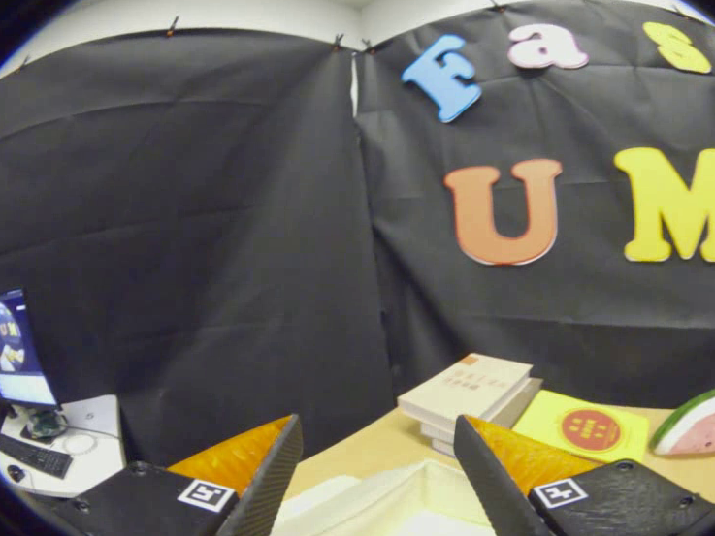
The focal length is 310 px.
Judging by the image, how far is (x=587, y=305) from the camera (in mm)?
608

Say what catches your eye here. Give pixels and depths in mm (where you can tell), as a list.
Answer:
- watermelon-slice toy (712, 420)
- pale cream storage box (387, 533)
- wooden table (364, 452): 538 mm
- monitor (4, 350)

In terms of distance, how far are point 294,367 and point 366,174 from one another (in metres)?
0.815

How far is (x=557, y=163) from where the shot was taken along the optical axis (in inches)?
25.11

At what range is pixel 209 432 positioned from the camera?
806 mm

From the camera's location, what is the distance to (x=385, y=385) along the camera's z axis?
1103 millimetres

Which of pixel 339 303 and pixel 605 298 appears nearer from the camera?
pixel 605 298

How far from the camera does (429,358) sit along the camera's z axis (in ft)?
3.220

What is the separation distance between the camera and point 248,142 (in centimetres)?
87.3

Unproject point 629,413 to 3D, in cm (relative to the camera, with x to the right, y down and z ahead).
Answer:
(50.8, 31.4, 35.0)

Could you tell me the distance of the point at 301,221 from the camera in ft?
3.185

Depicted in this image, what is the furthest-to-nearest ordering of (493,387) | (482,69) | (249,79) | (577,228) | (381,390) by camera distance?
(381,390) > (249,79) > (482,69) > (577,228) > (493,387)

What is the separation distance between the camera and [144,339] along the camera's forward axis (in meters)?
0.737

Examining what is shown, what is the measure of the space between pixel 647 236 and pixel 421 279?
68.2 centimetres

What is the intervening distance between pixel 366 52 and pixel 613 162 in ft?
3.598

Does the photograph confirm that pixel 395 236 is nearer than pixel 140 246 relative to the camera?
No

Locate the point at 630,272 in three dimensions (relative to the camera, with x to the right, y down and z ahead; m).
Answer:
(0.633, 0.004, 0.523)

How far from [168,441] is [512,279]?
1.228 metres
